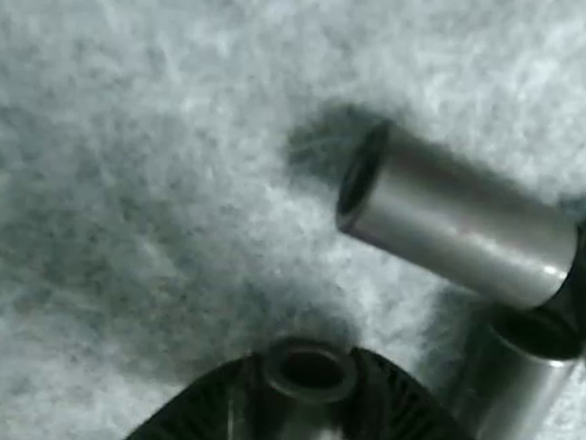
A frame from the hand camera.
Q: How much does the grey metal sleeve at [413, 201] measure along its longest side?
A: 1.5 in
Q: What's the depth of the grey metal sleeve at [413, 201] in this frame?
A: 3.5 in
Q: Width across the grey metal sleeve at [413, 201], please.
A: 0.6 in
